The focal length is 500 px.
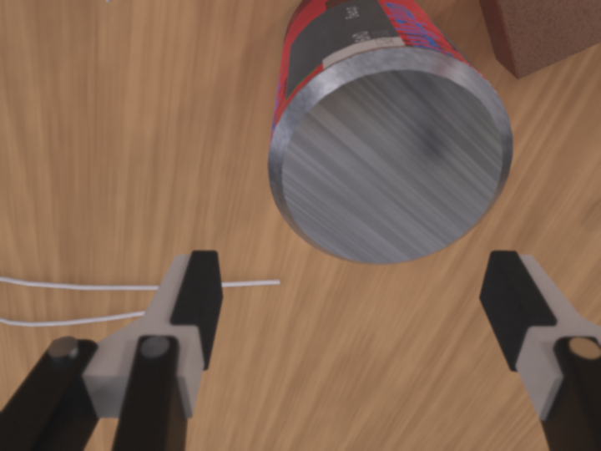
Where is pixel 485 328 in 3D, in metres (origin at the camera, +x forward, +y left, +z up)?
(0.336, -0.126, -0.070)

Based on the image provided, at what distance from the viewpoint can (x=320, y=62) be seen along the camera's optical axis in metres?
0.126

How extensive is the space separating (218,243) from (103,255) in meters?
0.072

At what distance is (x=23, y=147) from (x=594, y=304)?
356 millimetres

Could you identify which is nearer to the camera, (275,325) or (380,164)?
(380,164)

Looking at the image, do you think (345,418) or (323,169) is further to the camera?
(345,418)

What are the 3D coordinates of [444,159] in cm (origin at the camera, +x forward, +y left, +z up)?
(12.9, -3.7, 1.7)

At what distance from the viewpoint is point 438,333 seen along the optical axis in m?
0.339

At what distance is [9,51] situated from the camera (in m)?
0.234

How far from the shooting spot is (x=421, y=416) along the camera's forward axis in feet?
1.289

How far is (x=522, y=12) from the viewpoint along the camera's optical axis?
193mm

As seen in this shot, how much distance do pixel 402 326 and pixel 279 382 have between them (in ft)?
0.342

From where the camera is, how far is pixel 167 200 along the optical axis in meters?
0.280

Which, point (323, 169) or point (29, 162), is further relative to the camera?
point (29, 162)

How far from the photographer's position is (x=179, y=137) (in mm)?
258

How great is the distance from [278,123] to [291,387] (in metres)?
0.287

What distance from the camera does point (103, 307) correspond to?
32.8 centimetres

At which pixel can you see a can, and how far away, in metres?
(382, 133), 0.124 metres
